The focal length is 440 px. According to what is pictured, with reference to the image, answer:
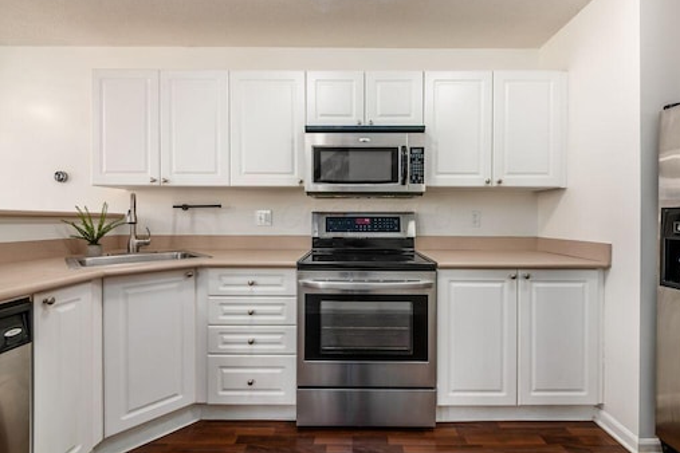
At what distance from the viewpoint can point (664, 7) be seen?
1.97m

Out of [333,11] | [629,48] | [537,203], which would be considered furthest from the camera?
[537,203]

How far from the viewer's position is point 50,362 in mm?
1771

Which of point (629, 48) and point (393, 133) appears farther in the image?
point (393, 133)

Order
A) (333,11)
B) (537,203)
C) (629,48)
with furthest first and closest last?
(537,203) → (333,11) → (629,48)

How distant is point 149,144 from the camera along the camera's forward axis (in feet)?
9.32

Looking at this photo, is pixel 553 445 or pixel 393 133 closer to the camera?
pixel 553 445

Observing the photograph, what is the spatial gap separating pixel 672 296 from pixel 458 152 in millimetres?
1399

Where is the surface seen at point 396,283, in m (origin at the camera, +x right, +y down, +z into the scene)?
(0.31, 0.30, 2.35)

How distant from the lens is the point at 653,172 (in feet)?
6.49

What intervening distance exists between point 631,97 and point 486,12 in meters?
0.97

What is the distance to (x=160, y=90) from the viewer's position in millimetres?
2814

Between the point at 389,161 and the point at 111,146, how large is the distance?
5.73 feet

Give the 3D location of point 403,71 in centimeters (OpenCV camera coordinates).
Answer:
(40, -98, 275)

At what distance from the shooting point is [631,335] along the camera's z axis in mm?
2069

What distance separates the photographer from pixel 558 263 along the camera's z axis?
7.56 ft

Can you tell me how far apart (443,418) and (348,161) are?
159cm

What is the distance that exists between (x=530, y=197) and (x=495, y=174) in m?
0.54

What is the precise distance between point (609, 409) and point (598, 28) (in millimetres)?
2047

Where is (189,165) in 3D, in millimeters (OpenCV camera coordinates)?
(-948, -390, 2847)

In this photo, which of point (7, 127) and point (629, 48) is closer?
point (629, 48)

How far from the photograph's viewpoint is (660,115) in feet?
6.27

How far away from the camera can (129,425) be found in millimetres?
2185
